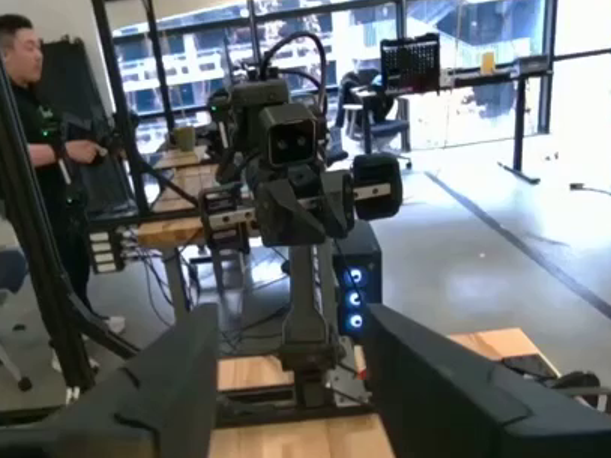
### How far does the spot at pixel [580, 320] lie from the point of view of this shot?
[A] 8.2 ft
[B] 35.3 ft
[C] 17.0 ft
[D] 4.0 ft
A

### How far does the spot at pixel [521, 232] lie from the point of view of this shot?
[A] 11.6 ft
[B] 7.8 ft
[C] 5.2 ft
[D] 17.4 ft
A

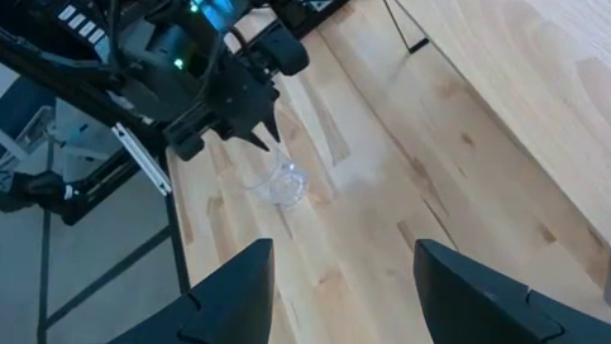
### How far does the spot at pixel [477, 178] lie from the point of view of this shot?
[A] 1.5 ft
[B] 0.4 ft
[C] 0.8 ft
A

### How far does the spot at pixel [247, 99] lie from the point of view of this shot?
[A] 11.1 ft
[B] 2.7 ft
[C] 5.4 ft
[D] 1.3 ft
D

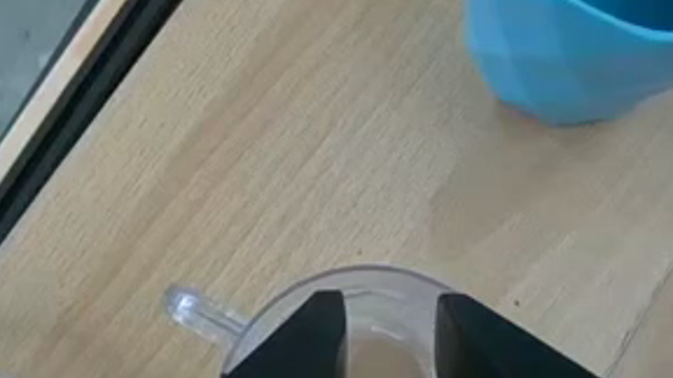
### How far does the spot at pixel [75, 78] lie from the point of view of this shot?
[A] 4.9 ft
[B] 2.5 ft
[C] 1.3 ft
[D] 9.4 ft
C

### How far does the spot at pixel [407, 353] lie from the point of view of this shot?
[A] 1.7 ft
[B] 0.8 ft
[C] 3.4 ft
B

